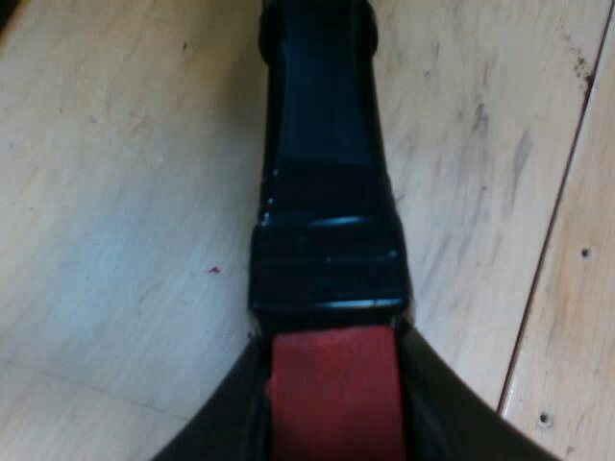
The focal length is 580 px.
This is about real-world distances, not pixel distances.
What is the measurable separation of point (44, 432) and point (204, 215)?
0.10m

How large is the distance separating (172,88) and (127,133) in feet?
0.09

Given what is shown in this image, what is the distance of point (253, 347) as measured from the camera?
0.348 feet

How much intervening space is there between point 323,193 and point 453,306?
150mm

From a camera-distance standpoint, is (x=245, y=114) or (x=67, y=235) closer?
(x=67, y=235)

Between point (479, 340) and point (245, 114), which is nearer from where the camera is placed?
point (479, 340)

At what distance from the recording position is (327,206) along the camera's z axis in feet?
0.32

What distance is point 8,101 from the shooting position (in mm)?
244

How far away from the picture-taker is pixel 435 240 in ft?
0.79

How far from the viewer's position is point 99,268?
0.23m

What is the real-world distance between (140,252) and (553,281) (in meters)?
0.17

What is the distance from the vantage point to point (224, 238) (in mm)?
234

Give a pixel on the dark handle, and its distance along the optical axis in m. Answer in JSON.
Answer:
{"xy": [322, 144], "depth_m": 0.104}

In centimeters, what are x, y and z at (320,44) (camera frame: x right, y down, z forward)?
(0.1, -4.0, 11.6)

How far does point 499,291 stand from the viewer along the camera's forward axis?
23.7 centimetres

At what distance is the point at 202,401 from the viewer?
21.6cm

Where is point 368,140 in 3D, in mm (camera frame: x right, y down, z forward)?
(10, -19, 105)

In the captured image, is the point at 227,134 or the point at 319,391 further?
the point at 227,134
